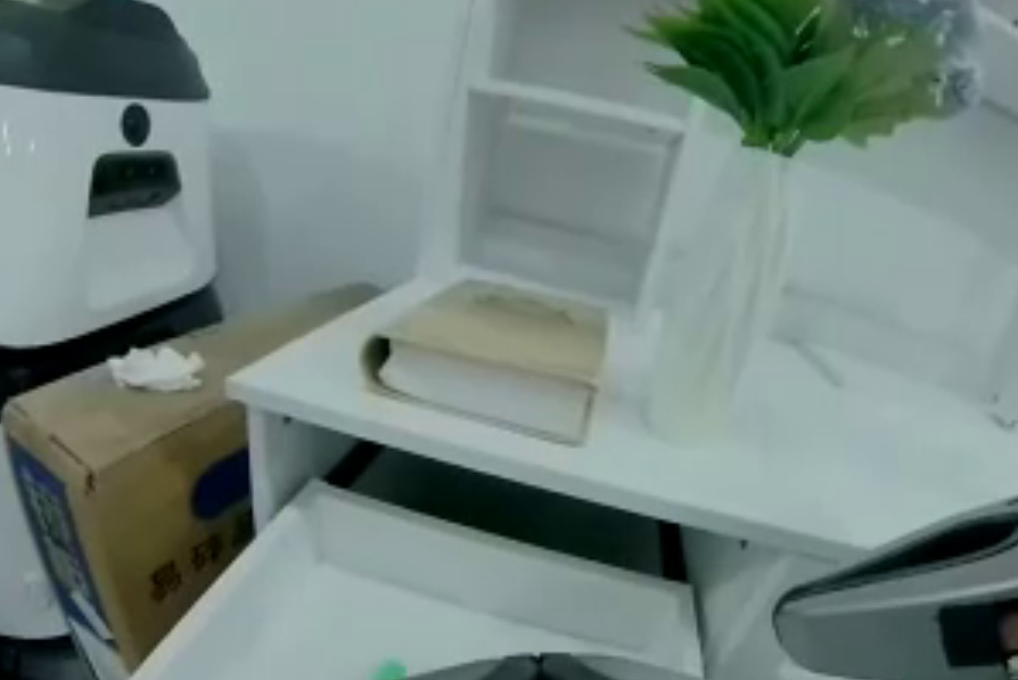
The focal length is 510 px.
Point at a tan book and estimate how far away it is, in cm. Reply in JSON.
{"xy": [503, 357], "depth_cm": 33.2}
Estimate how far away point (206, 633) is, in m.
0.285
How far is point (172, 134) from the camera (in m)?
0.574
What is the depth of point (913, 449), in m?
0.479
